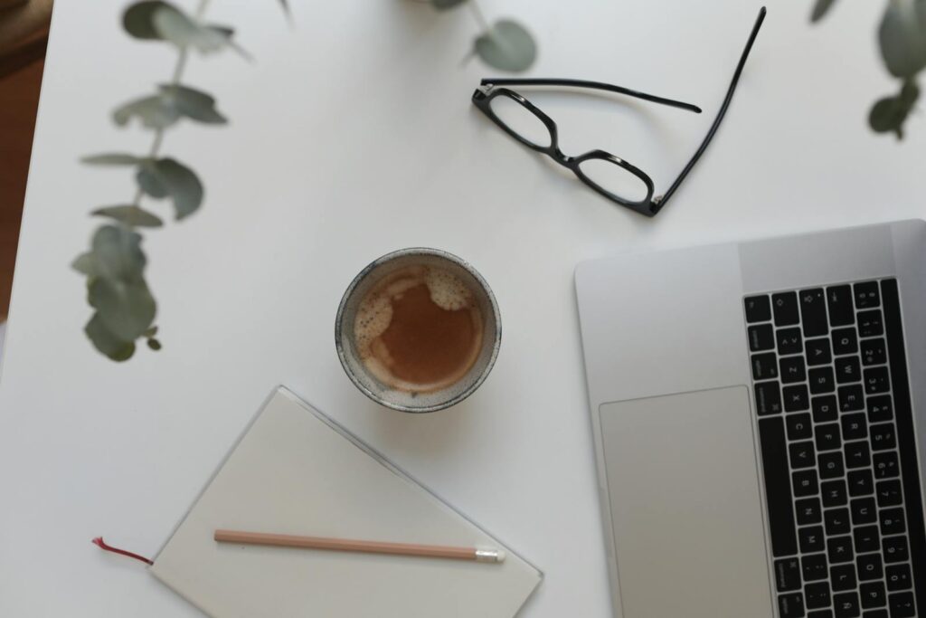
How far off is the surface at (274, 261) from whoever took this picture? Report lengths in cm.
77.8

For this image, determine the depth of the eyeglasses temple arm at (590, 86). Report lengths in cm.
76.8

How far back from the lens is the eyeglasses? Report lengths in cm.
77.8

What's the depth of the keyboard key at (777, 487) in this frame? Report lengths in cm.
76.0

